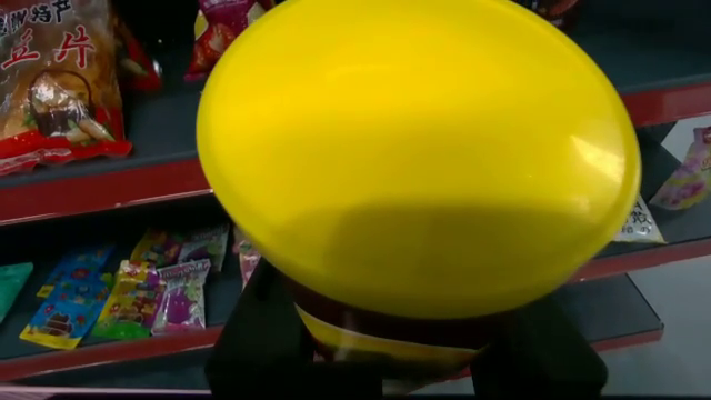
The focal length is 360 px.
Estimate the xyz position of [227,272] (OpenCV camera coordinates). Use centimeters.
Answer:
(-27.4, 14.1, 75.3)

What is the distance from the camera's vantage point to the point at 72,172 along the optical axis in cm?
38.9

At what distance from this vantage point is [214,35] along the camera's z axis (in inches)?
18.67

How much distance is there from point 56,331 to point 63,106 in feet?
1.79

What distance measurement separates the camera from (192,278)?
2.356ft

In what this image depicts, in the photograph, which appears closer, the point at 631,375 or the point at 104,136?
the point at 104,136

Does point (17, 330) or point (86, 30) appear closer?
point (86, 30)

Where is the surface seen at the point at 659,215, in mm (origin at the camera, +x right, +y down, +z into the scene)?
(668, 21, 797)

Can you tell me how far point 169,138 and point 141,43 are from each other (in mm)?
210

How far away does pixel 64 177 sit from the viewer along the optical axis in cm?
39.0

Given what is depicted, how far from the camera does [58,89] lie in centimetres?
38.7

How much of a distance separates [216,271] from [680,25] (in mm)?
869

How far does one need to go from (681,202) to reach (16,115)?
1.16 metres

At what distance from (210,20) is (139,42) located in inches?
5.04

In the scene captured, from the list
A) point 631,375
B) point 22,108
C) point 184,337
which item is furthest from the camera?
point 631,375

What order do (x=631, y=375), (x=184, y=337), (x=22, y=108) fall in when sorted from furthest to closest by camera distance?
1. (x=631, y=375)
2. (x=184, y=337)
3. (x=22, y=108)

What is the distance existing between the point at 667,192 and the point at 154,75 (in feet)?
3.31

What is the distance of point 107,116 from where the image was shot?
403 mm

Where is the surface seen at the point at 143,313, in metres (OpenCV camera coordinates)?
(-0.416, 0.211, 0.693)

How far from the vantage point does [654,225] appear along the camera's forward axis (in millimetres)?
759

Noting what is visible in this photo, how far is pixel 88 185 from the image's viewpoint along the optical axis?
389 millimetres

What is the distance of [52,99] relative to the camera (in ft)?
1.27
